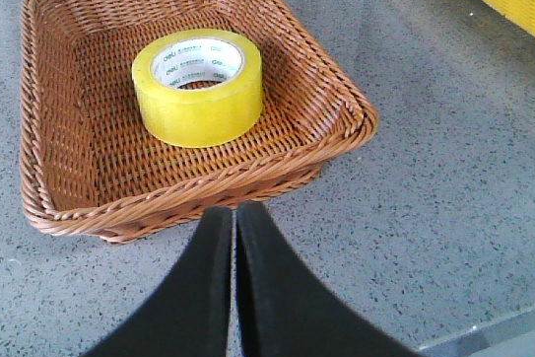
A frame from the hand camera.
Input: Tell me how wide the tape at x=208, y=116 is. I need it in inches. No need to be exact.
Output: approximately 4 in
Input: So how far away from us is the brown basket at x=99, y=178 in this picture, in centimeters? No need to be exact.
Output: approximately 38 cm
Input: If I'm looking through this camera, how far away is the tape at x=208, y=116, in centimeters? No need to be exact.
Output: approximately 37 cm
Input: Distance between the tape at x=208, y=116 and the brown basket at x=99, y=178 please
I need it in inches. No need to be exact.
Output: approximately 4 in
